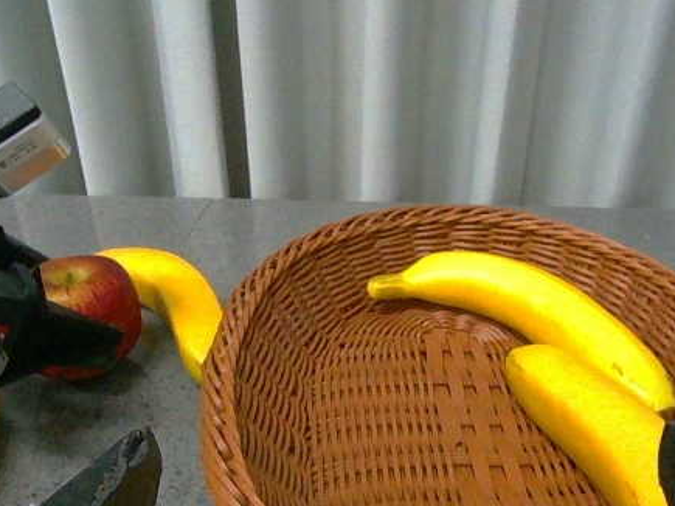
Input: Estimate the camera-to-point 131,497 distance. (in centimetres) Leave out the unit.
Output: 8.6
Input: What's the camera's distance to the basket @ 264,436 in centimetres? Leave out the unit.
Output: 27.1
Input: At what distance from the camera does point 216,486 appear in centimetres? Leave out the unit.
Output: 20.6
